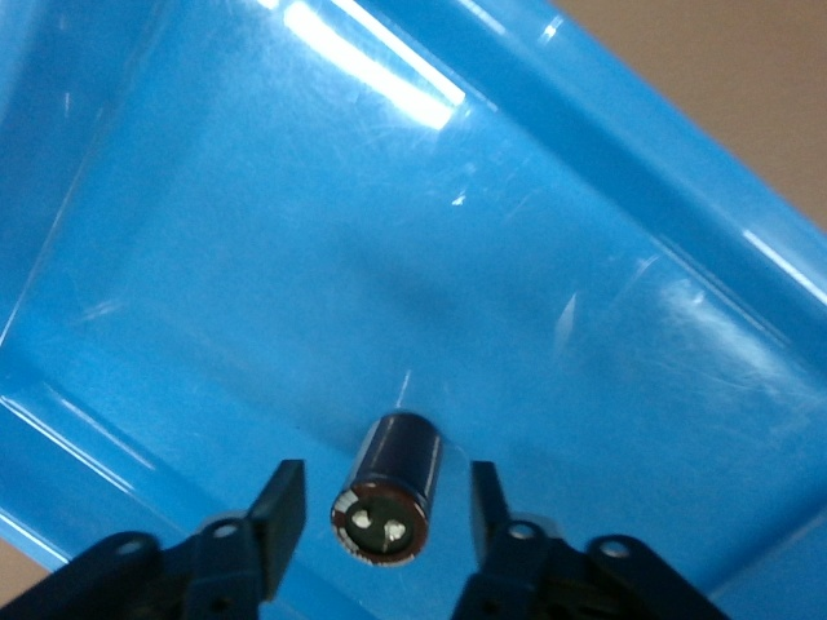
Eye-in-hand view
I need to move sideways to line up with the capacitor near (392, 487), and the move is 3 mm to the right.
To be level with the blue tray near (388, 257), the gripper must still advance 17 mm.
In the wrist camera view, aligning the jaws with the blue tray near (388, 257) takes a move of 0 mm to the right and 81 mm up.
